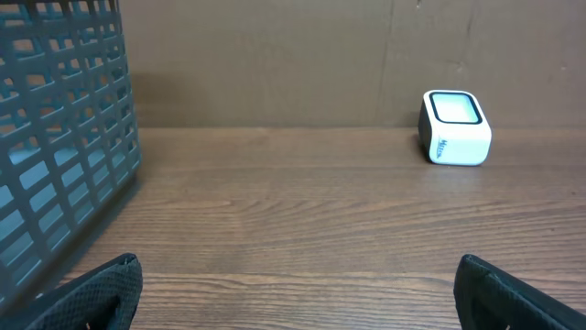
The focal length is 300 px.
* **distant one of pixel (502, 20), pixel (91, 313):** pixel (502, 20)
* **camera depth of pixel (250, 202):** 406mm
* **sensor-to-pixel (151, 107) distance:** 626mm
* **pixel (332, 29) distance from lens:** 545mm
* **depth of pixel (260, 40):** 558mm
* **sensor-to-pixel (335, 50) distance:** 563mm
